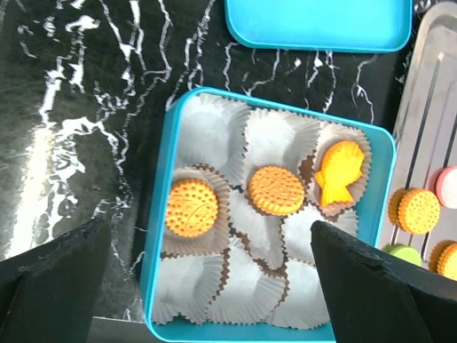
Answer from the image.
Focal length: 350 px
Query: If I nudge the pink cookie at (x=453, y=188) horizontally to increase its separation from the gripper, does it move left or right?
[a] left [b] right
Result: [b]
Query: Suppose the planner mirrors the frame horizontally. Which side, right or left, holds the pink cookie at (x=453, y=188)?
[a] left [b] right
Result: [a]
